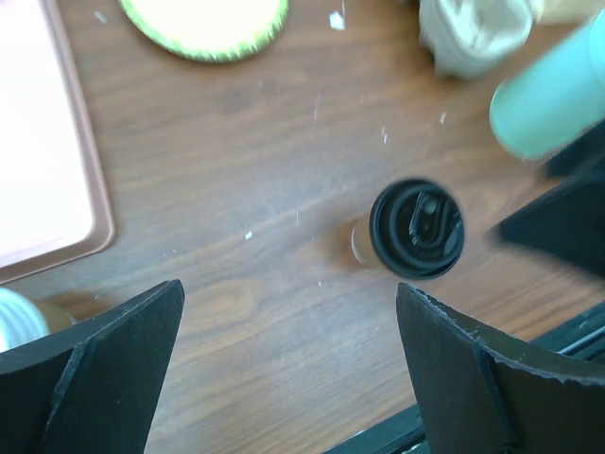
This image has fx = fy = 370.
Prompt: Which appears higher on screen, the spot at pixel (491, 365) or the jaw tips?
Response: the jaw tips

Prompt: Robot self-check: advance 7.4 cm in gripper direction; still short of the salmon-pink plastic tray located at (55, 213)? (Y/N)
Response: Y

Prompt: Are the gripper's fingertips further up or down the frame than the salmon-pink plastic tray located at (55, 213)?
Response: down

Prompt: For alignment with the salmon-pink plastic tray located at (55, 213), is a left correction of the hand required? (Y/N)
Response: Y

